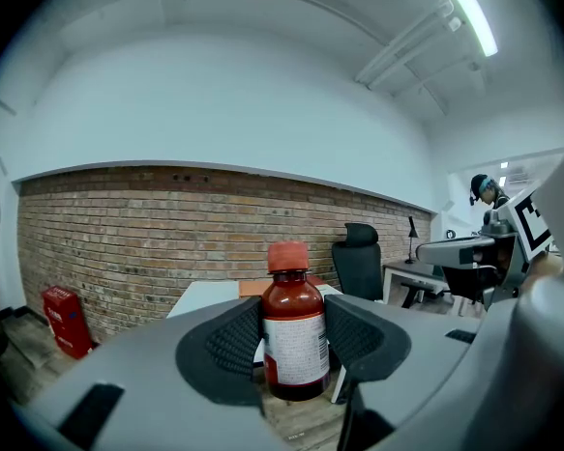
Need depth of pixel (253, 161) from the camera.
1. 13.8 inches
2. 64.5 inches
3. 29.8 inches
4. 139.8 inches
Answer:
3
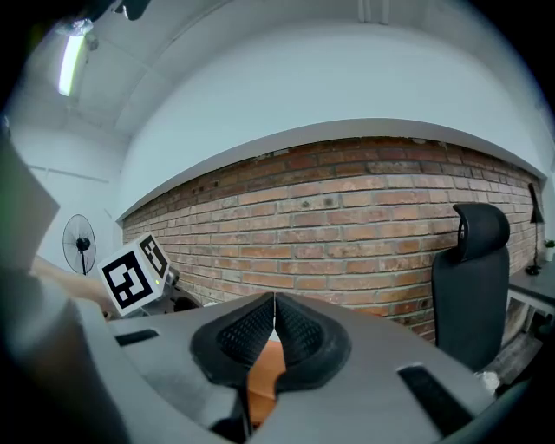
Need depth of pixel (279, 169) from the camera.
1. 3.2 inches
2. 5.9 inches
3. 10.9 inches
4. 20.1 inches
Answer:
4
